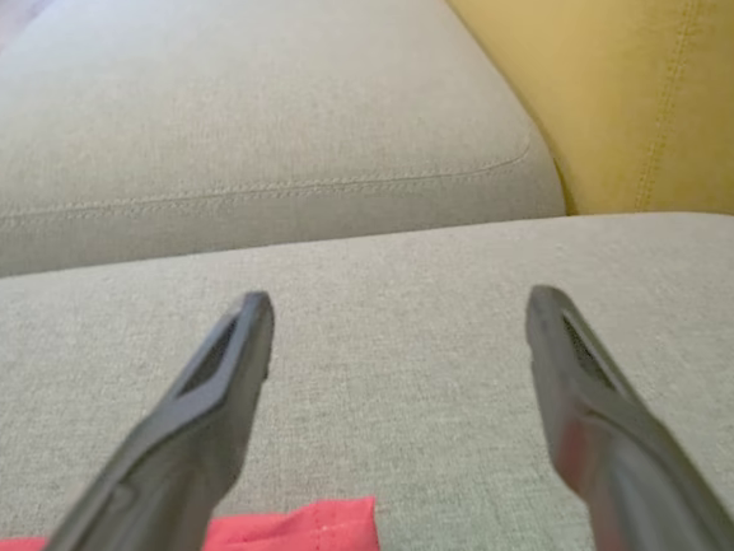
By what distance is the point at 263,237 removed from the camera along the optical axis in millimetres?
455

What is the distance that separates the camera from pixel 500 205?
47.7cm

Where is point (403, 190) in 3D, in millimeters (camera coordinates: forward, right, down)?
(462, 27, -63)

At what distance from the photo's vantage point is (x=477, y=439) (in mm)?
223

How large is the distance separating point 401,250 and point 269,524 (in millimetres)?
185

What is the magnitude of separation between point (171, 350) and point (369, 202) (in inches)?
8.90

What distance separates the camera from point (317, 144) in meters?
0.473

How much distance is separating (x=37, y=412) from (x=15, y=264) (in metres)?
0.248

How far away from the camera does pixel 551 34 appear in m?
0.531

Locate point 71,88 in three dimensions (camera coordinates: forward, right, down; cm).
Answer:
(54.0, -25.3, -16.0)

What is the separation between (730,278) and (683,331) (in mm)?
61

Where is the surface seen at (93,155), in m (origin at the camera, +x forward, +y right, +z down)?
(0.470, -0.203, -0.089)

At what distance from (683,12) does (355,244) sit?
0.257 meters

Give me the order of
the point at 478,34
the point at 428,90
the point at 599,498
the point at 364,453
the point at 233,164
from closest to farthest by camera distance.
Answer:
the point at 599,498, the point at 364,453, the point at 233,164, the point at 428,90, the point at 478,34

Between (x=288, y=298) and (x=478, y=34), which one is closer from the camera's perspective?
(x=288, y=298)

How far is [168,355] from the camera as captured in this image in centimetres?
26.5

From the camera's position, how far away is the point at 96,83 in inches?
21.44

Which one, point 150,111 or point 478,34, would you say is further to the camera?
point 478,34

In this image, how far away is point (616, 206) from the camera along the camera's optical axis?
48.3 cm

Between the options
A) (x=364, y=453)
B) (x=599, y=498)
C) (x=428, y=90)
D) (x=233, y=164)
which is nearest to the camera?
(x=599, y=498)

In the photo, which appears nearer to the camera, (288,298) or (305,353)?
(305,353)

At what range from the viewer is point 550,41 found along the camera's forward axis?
1.762 feet

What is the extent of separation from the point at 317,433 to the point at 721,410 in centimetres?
15.2
